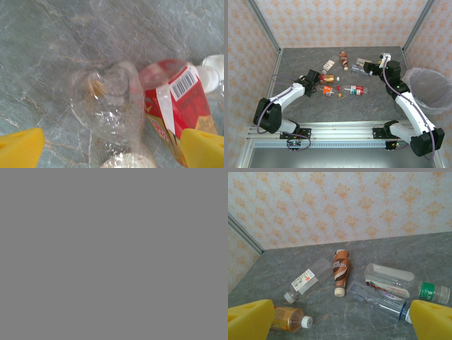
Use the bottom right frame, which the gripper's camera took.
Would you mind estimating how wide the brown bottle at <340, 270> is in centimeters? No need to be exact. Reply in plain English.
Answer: 5 cm, roughly.
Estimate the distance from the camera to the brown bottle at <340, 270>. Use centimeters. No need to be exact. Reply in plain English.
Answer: 45 cm.
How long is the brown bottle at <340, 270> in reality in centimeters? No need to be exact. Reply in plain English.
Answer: close to 17 cm
